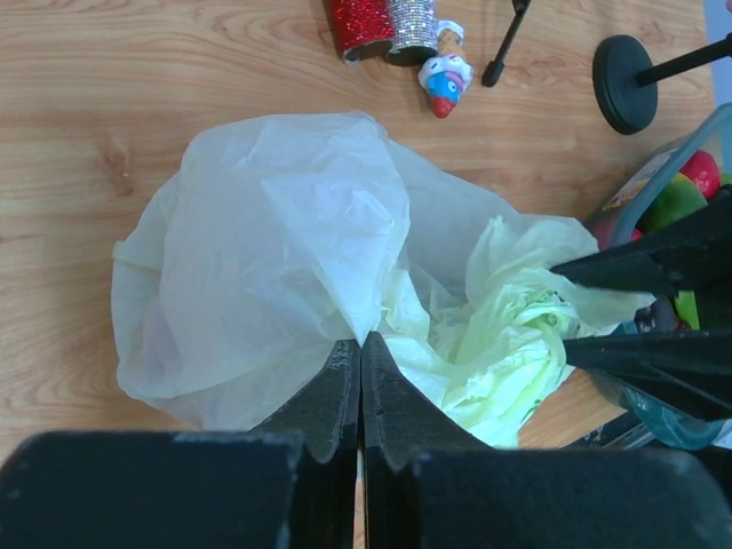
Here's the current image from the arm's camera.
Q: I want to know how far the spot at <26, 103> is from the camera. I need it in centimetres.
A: roughly 25.5 cm
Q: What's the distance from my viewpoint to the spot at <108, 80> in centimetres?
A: roughly 27.7 cm
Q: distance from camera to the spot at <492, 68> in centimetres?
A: roughly 42.8 cm
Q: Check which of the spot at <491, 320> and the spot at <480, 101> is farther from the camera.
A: the spot at <480, 101>
